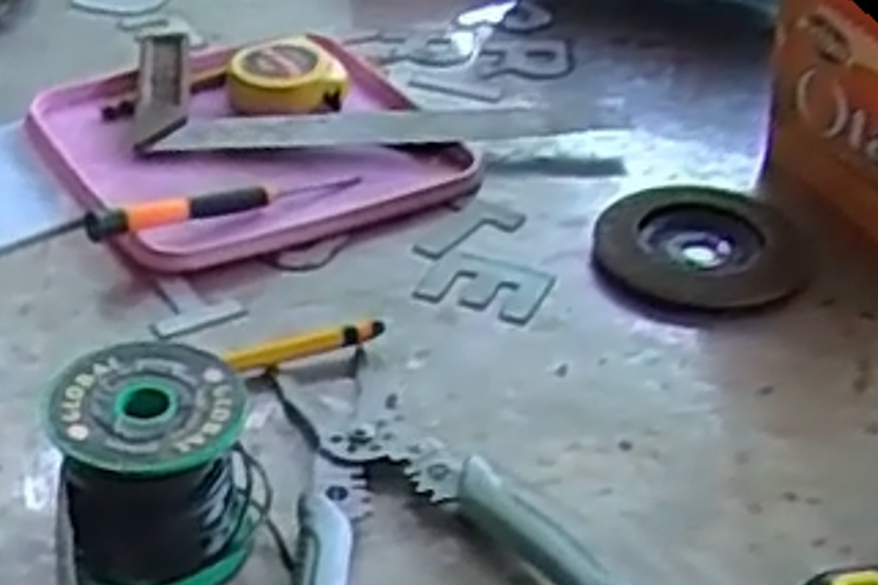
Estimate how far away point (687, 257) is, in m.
0.716
